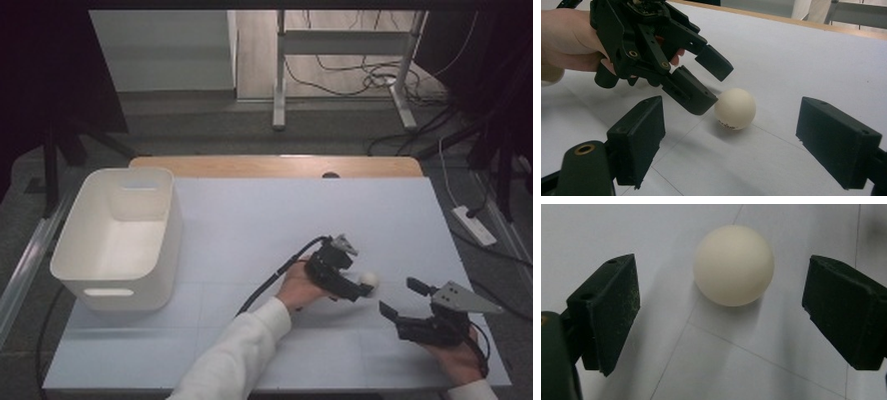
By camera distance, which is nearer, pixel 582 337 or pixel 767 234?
pixel 582 337

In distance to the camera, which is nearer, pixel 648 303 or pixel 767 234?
pixel 648 303

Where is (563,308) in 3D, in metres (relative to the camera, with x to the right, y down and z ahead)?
(-0.070, 0.003, 0.108)

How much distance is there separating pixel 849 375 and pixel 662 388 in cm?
10.2

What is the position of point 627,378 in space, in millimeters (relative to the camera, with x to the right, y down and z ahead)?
(-38, 33, 104)

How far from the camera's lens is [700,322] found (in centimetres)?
12.4

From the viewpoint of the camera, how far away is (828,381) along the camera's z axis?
0.130 meters

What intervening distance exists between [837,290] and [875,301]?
0.057 feet

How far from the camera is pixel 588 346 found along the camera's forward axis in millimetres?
69

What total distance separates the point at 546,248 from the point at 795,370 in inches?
5.64

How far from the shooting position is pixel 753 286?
0.107 m

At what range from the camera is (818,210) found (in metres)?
0.194

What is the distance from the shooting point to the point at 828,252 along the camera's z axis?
0.175 m

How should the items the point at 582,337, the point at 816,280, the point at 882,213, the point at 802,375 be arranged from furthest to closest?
the point at 882,213, the point at 802,375, the point at 816,280, the point at 582,337

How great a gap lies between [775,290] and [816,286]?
0.043 m

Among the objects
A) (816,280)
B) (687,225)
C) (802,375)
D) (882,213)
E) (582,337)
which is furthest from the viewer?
(882,213)

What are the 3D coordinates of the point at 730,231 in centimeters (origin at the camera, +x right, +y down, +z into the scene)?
(0.7, -3.1, 10.5)

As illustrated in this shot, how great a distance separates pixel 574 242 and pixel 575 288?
0.094 feet

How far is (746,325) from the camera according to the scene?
131 millimetres

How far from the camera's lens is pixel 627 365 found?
10.6 cm

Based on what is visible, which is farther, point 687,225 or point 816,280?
point 687,225

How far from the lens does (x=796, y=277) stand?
0.512 ft

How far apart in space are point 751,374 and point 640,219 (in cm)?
10.9
